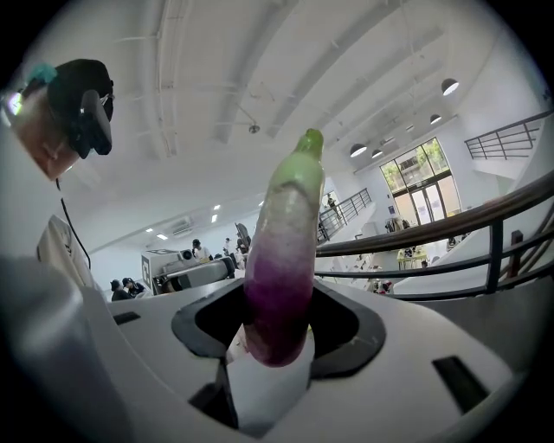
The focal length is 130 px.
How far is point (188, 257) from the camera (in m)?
0.208
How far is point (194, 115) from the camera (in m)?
1.622
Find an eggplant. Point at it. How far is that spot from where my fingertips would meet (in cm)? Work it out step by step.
Where the fingertips would meet: pixel (269, 278), depth ~ 10.7 cm
Eggplant: pixel (281, 256), depth ~ 7.3 cm
Ahead = object depth - fingertip depth = 7.3 - 10.7 = -3.4 cm
Right of the fingertips ~ 0.9 cm
Down from the fingertips ~ -3.0 cm
Straight-line distance = sqrt(ahead**2 + right**2 + down**2) = sqrt((-3.4)**2 + 0.9**2 + (-3.0)**2) = 4.6 cm
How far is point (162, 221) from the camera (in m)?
1.764
